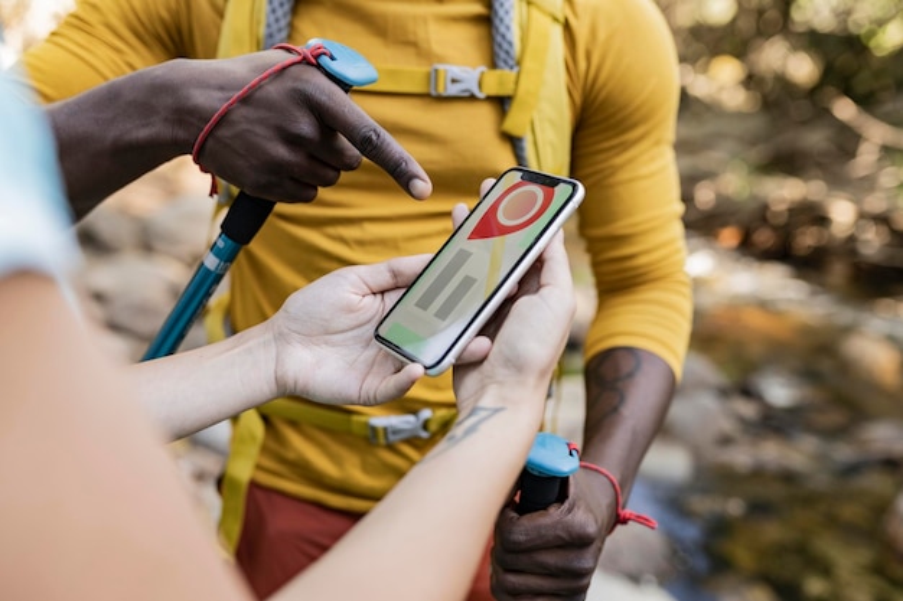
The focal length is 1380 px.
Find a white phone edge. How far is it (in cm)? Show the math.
Location: (502, 290)
Edges: (424, 372), (584, 189)
Size in the image = sqrt((584 - 424)**2 + (372 - 189)**2) = 243 px
Actual size ~ 13.6 cm
Distance = focal length * actual size / size in the image = 1380 * 13.6 / 243 = 77.2 cm
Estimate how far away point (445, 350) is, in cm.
76.0
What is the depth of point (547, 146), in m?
0.95
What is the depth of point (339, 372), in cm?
80.0
